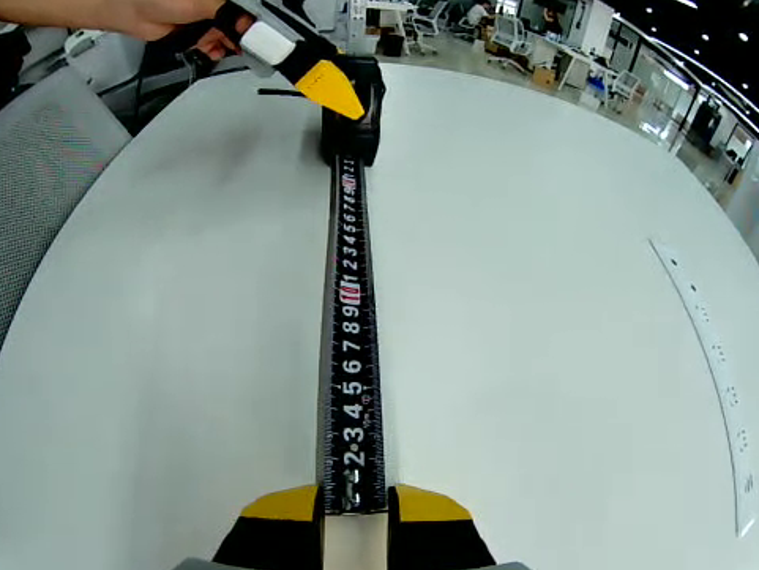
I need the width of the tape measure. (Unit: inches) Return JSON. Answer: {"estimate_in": 0.9}
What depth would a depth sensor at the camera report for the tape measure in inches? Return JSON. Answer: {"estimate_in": 4.4}
